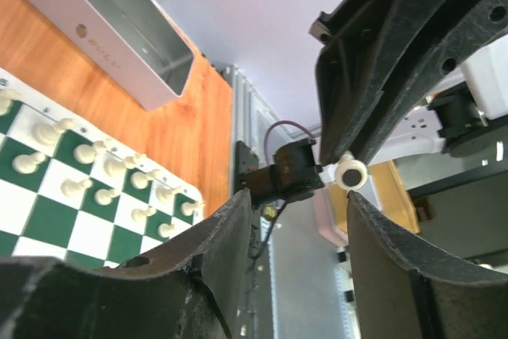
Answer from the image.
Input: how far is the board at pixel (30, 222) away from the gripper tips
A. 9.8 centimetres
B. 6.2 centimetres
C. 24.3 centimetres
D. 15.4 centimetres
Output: C.
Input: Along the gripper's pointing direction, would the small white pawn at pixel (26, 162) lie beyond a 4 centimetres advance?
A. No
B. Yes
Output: B.
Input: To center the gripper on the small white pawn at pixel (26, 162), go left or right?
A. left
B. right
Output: A.
